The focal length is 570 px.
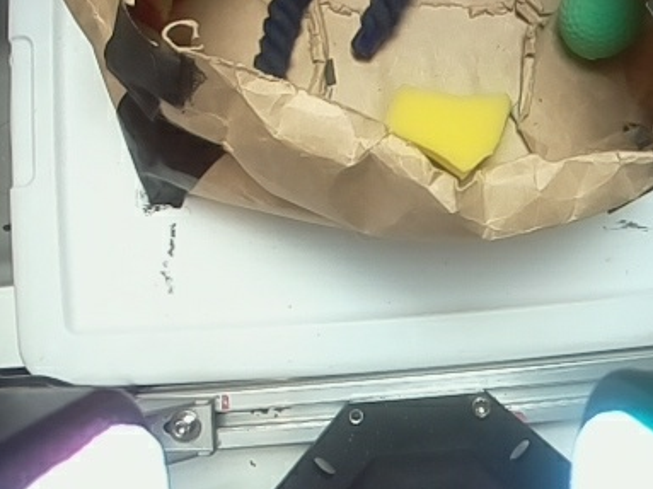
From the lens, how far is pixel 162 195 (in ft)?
0.988

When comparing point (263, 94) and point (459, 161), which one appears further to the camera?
point (459, 161)

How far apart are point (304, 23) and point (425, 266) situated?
0.486 feet

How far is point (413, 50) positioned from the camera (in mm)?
298

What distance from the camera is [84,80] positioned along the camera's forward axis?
312 mm

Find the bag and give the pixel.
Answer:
[346,166]

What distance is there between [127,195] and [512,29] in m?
0.227

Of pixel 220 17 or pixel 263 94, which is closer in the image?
pixel 263 94

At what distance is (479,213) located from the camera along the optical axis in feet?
0.623

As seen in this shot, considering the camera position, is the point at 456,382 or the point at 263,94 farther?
the point at 456,382

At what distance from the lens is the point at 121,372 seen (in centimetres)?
30.6

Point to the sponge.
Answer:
(602,16)

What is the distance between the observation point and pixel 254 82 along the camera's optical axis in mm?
186

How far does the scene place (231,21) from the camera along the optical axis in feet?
1.008

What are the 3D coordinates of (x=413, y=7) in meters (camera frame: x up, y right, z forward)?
(0.129, 0.047, 0.298)

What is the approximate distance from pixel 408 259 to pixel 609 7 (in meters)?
0.160

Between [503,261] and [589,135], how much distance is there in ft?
0.256

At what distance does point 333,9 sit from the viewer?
302mm

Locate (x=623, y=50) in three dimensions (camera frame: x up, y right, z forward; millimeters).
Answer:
(98, 150, 269)
